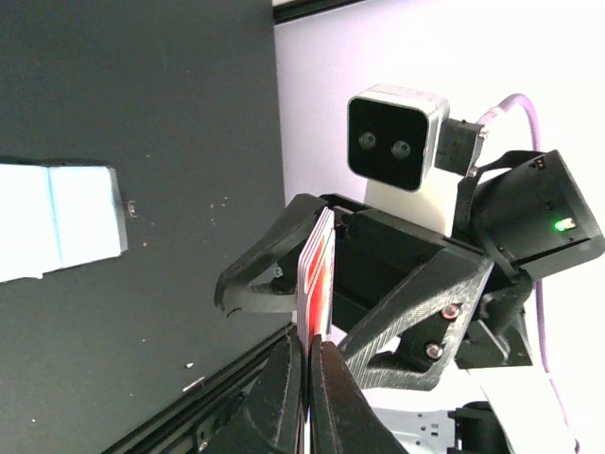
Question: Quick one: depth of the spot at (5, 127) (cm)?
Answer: Approx. 31.5 centimeters.

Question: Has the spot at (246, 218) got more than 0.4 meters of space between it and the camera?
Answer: Yes.

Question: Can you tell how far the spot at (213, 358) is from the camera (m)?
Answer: Approx. 0.568 meters.

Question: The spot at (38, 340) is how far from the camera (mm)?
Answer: Approx. 334 millimeters.

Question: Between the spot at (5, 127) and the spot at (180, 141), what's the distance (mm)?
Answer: Approx. 218 millimeters.

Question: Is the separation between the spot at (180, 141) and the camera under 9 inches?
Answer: No.

